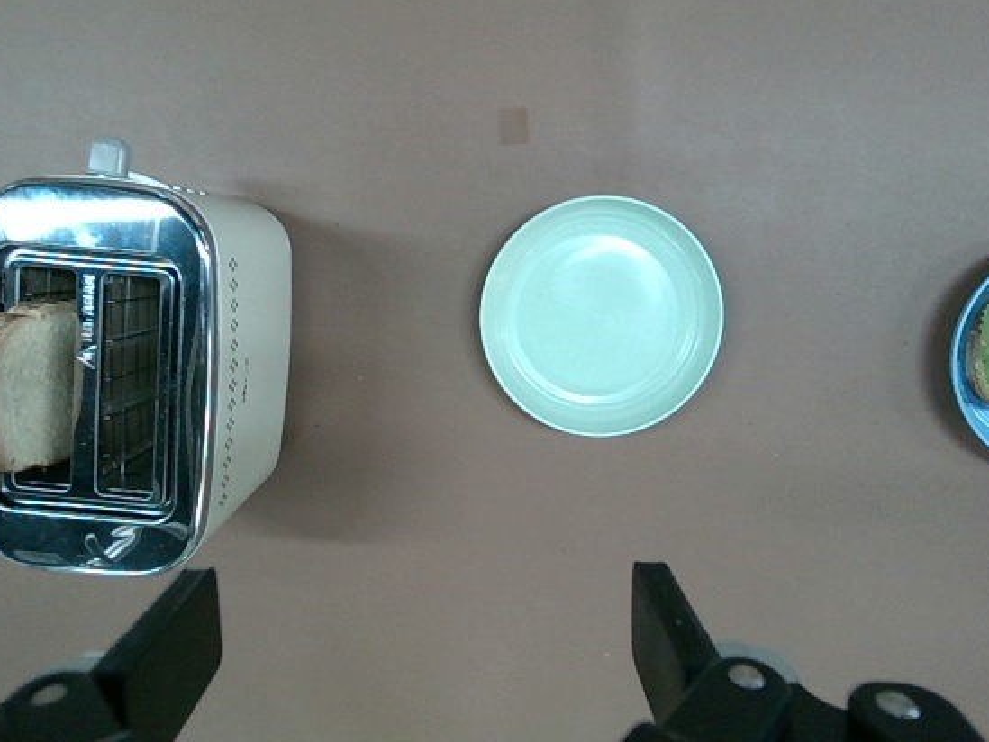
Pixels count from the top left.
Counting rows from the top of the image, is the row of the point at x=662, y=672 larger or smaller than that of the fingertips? The row number is larger for the point at x=662, y=672.
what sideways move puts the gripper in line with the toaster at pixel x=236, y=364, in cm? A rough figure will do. Maybe 15 cm left.
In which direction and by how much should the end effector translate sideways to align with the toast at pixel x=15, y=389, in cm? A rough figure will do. About 26 cm left, I think.
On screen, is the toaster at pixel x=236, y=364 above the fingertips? Yes.
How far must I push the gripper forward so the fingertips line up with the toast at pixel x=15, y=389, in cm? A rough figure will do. Roughly 24 cm.
